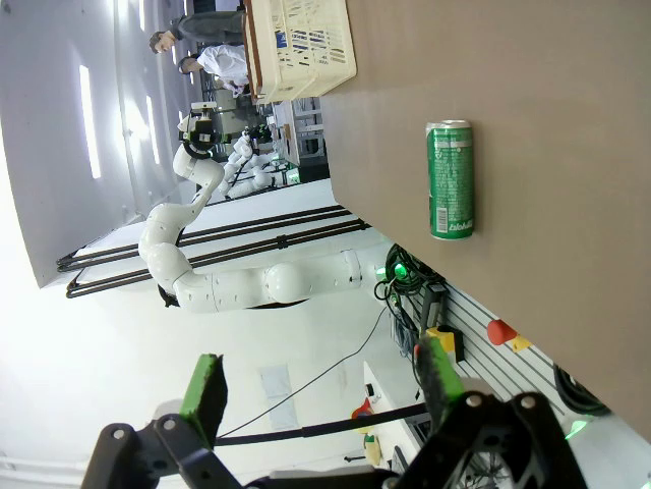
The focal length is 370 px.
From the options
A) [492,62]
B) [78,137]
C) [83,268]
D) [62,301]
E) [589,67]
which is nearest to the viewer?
[589,67]

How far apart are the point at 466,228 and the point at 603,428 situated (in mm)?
321

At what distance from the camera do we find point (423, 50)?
0.44 metres

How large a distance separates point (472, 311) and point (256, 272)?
57.4 cm

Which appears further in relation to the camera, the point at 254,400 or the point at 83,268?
the point at 254,400

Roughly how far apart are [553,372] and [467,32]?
0.47 metres

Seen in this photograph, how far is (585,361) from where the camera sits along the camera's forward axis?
0.26 m

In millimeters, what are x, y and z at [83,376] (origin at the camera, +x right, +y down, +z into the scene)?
(-1537, 796, 1887)

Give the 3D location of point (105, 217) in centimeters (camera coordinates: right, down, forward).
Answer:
(-195.7, -30.0, 285.3)

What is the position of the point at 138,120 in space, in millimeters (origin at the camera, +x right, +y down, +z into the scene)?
(-2281, -1596, 3899)

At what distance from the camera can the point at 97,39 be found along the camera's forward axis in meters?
2.70

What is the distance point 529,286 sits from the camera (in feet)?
1.11

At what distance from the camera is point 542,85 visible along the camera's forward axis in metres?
0.26

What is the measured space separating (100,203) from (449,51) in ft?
10.56

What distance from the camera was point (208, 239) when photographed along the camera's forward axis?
1727mm

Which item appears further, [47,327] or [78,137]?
[78,137]

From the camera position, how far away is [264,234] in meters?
1.72

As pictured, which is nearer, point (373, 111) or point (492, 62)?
point (492, 62)

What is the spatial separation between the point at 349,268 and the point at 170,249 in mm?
504

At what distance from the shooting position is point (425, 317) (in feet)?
2.76

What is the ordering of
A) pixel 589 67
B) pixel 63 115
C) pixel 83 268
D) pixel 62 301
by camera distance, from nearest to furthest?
pixel 589 67 < pixel 83 268 < pixel 62 301 < pixel 63 115

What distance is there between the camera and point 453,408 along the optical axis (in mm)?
113

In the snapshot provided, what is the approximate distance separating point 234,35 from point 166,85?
3.23 meters
